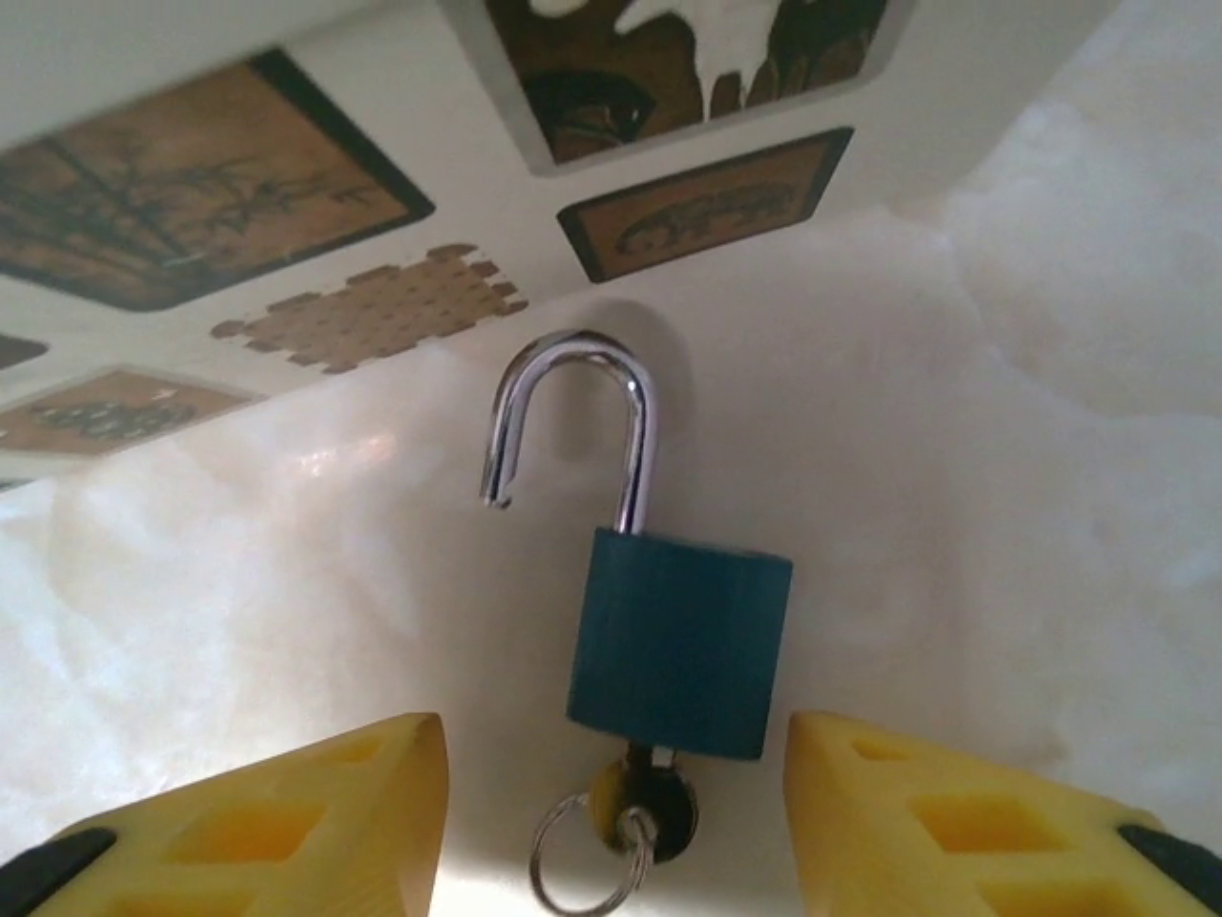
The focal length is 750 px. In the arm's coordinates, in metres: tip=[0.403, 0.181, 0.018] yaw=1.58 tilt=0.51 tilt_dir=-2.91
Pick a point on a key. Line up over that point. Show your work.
Key: at (646, 788)
Spot straight below the gripper: (616, 750)
Gap right in the image ≈ 0.004 m
Gap up in the image ≈ -0.004 m
Image right, in the arm's axes = (cos(yaw), sin(yaw)) = (cos(1.58), sin(1.58)) = (-0.009, 1.000)
Image up, in the arm's axes = (-sin(yaw), cos(yaw)) = (-1.000, -0.009)
Move = gap right × image right + gap up × image up = 0.004 × (-0.009, 1.000) + (-0.004) × (-1.000, -0.009) = (0.004, 0.004) m
New position = tip + move = (0.403, 0.181) + (0.004, 0.004) = (0.407, 0.185) m
Length of the move = √(0.004² + 0.004²) = 0.006 m
Lined up before the move (within 0.02 m)? 0.006 < 0.02, so yes
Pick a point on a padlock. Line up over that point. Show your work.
Padlock: at (680, 642)
Spot straight below the gripper: (616, 750)
Gap right in the image ≈ 0.008 m
Gap up in the image ≈ 0.015 m
Image right, in the arm's axes = (cos(yaw), sin(yaw)) = (cos(1.58), sin(1.58)) = (-0.009, 1.000)
Image up, in the arm's axes = (-sin(yaw), cos(yaw)) = (-1.000, -0.009)
Move = gap right × image right + gap up × image up = 0.008 × (-0.009, 1.000) + 0.015 × (-1.000, -0.009) = (-0.015, 0.008) m
New position = tip + move = (0.403, 0.181) + (-0.015, 0.008) = (0.388, 0.189) m
Length of the move = √((-0.015)² + 0.008²) = 0.017 m
Lined up before the move (within 0.02 m)? 0.017 < 0.02, so yes
